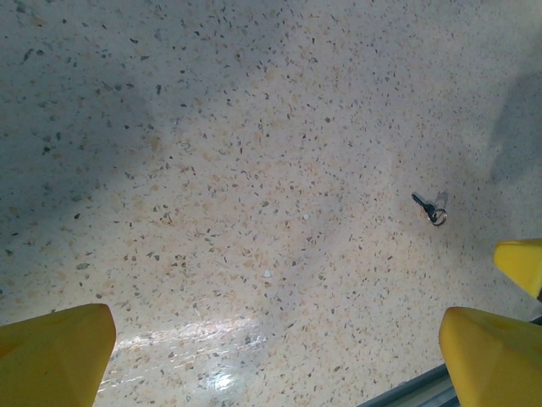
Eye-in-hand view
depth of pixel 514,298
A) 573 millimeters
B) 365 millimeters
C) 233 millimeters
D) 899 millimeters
B

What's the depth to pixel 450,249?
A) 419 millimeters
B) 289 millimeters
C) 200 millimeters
B

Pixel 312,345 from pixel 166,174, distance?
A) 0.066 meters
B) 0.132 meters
B

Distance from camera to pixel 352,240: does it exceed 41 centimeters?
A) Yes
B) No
B

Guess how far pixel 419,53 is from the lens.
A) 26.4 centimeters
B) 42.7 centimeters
A

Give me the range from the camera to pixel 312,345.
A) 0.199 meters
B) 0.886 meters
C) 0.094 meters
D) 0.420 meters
A

